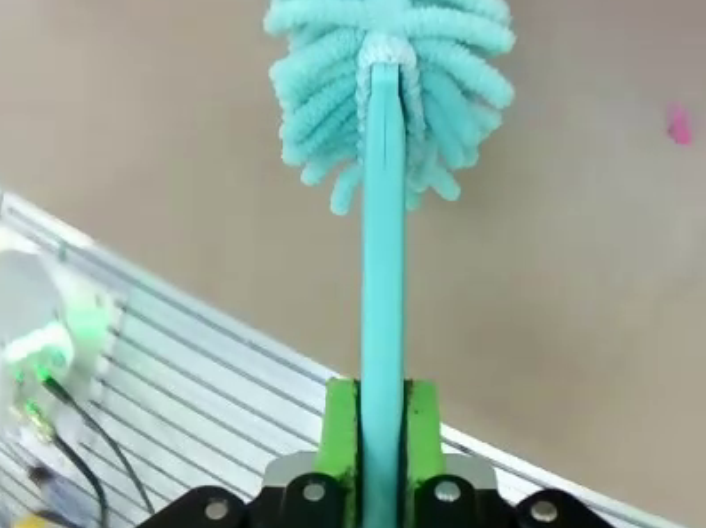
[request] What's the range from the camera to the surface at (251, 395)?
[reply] The range from the camera to the surface at (251, 395) is 58.1 centimetres.
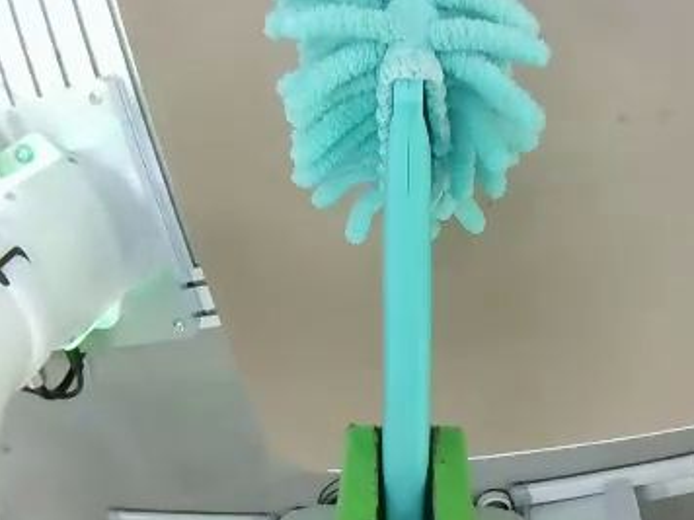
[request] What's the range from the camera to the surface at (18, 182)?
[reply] The range from the camera to the surface at (18, 182) is 50.7 centimetres.
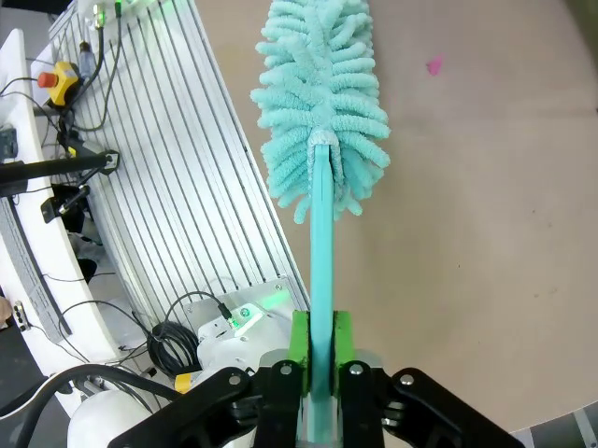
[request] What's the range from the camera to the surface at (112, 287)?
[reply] The range from the camera to the surface at (112, 287) is 71.9 centimetres.
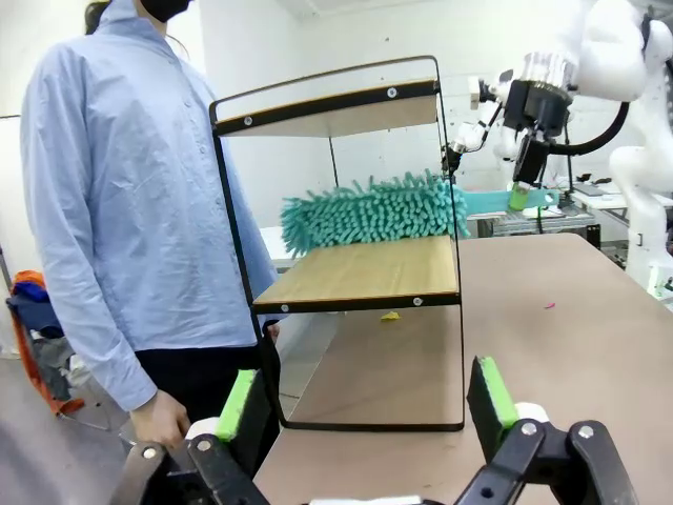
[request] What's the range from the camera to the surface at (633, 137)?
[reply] The range from the camera to the surface at (633, 137) is 277.9 centimetres.
